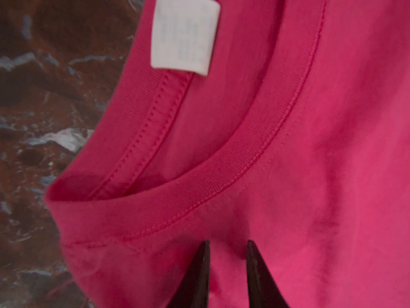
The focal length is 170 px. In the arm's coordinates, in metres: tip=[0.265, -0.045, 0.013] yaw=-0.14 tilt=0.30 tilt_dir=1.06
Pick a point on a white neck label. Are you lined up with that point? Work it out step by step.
White neck label: pixel (185, 37)
Spot straight below the gripper: (225, 247)
Gap right in the picture ≈ -0.018 m
Gap up in the picture ≈ 0.099 m
Picture right, in the arm's axes = (cos(yaw), sin(yaw)) = (cos(-0.14), sin(-0.14)) = (0.990, -0.140)
Picture up, in the arm's axes = (-sin(yaw), cos(yaw)) = (0.140, 0.990)
Move = gap right * picture right + gap up * picture up = -0.018 * (0.990, -0.140) + 0.099 * (0.140, 0.990) = (-0.004, 0.101) m
New position = tip + move = (0.265, -0.045) + (-0.004, 0.101) = (0.261, 0.056) m
Distance to move = sqrt((-0.004)^2 + 0.101^2) = 0.101 m
Lined up (within 0.02 m)? 0.101 >= 0.02, so no
